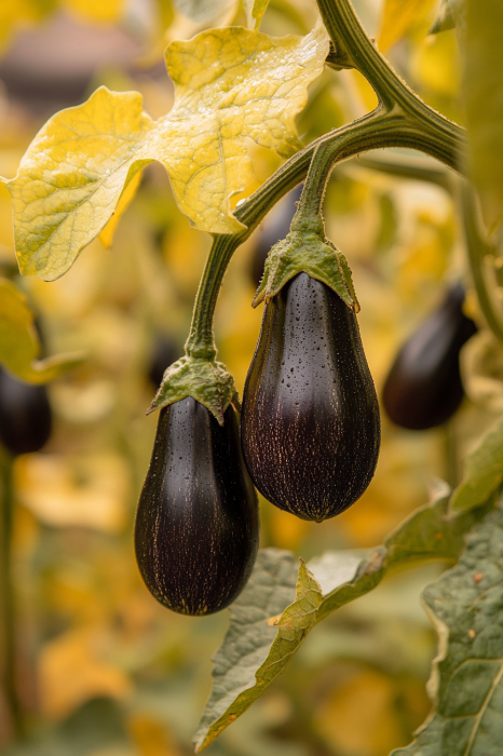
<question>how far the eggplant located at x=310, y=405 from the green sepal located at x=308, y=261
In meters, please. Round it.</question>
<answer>0.07 metres</answer>
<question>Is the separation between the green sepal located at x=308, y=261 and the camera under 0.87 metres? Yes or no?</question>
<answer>yes</answer>
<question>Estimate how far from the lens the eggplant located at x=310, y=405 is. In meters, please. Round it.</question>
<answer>0.56 metres</answer>
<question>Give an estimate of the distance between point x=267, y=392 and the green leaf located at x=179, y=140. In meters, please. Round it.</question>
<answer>0.14 metres</answer>
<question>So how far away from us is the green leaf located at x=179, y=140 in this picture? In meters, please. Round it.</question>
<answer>0.57 metres</answer>
